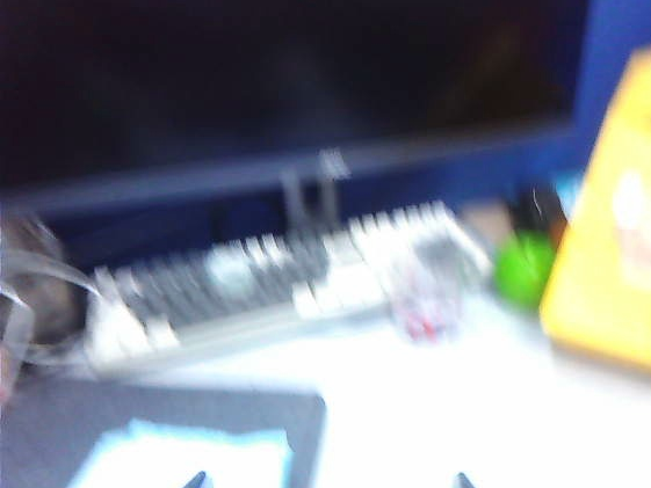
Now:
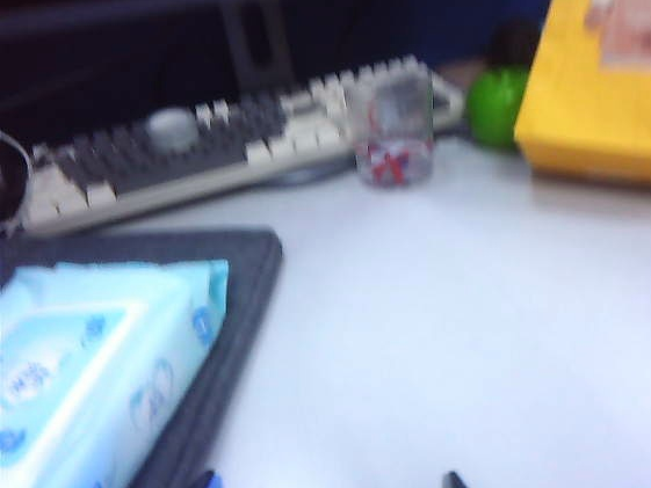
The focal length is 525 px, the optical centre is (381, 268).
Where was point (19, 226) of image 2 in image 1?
[87, 365]
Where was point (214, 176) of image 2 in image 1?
[266, 323]
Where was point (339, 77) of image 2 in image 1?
[376, 220]
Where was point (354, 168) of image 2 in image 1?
[390, 316]
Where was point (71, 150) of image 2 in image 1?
[135, 284]
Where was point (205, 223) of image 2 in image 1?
[256, 367]
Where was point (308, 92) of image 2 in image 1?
[348, 233]
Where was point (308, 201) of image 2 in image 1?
[348, 349]
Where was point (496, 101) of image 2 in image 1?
[520, 270]
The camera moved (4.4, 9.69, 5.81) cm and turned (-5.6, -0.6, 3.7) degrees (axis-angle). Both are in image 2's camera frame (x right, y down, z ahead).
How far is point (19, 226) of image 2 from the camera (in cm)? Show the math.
Match in image 1: (87, 365)
Lens distortion: small
Corrected for the turn = (87, 365) rotated by (5.6, 0.6, -3.7) degrees = (104, 330)
Parallax in y = 330 - 226 = 104 px
Pixels from centre = 330 - 268 = 62 px
Depth = (focal length * move down - pixels from centre * move ahead) / parallax = (525 * 9.69 - 62 * 5.81) / 104 = (5087.25 - 360.22) / 104 = 4727.03 / 104 = 45.5 cm
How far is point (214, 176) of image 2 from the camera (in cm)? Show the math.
Match in image 1: (266, 323)
Lens distortion: small
Corrected for the turn = (266, 323) rotated by (5.6, 0.6, -3.7) degrees = (275, 279)
Parallax in y = 279 - 176 = 103 px
Pixels from centre = 279 - 268 = 11 px
Depth = (focal length * move down - pixels from centre * move ahead) / parallax = (525 * 9.69 - 11 * 5.81) / 103 = (5087.25 - 63.91) / 103 = 5023.34 / 103 = 48.8 cm
